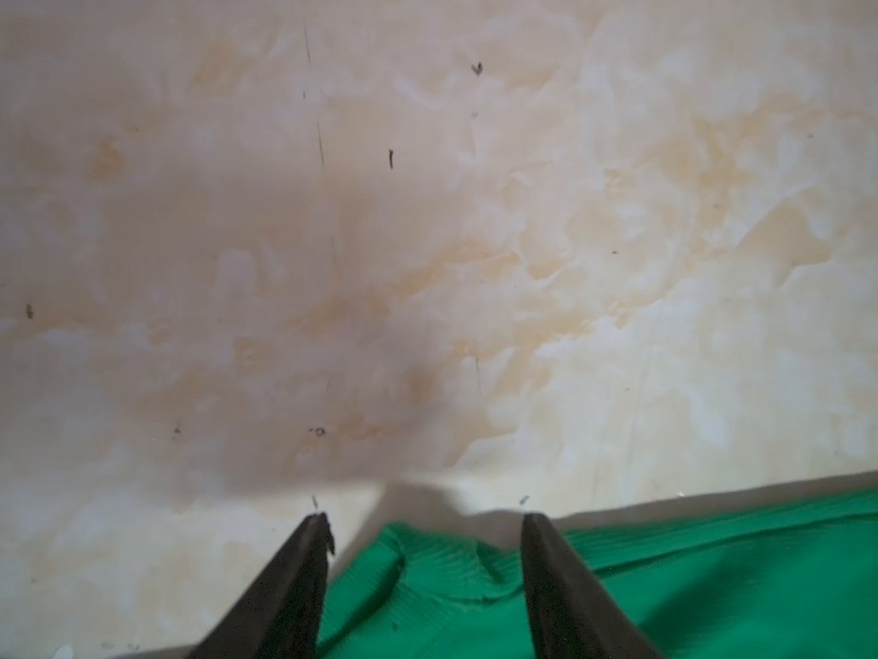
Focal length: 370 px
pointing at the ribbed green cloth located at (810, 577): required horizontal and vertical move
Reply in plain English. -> Roughly 14.5 centimetres right and 5.3 centimetres down.
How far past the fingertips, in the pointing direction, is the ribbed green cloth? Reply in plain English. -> 2.1 centimetres.
